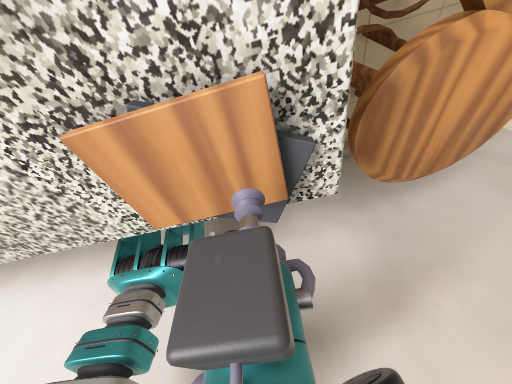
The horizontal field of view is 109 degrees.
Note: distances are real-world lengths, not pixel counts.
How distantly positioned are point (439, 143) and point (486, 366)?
23.07 inches

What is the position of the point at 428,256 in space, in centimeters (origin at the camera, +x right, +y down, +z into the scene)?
(63.9, 23.9, 67.9)

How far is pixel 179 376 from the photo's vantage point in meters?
0.59

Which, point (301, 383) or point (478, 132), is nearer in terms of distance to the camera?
point (301, 383)

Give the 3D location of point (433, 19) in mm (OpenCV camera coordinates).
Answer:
(813, -790, 839)

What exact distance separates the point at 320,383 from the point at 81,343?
60.4 cm

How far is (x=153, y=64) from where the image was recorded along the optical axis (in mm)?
133

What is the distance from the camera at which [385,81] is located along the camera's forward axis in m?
0.39

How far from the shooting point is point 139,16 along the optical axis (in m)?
0.12

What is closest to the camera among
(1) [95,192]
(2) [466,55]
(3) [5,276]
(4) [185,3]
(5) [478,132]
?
(4) [185,3]

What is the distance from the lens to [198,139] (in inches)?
5.69

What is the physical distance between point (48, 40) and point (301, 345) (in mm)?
224

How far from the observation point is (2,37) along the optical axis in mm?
118

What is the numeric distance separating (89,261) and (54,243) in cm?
107.1

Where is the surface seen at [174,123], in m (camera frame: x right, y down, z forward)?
(-0.060, -0.050, 0.135)

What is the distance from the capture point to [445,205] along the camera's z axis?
80.6cm

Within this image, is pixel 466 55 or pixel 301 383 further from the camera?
pixel 466 55

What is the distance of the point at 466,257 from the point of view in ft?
2.13

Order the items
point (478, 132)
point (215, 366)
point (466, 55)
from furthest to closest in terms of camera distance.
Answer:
point (478, 132), point (466, 55), point (215, 366)

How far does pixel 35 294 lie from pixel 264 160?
1.52 meters

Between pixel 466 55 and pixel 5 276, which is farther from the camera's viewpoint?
pixel 5 276

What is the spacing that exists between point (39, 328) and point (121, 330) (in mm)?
867

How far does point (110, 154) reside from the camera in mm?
148
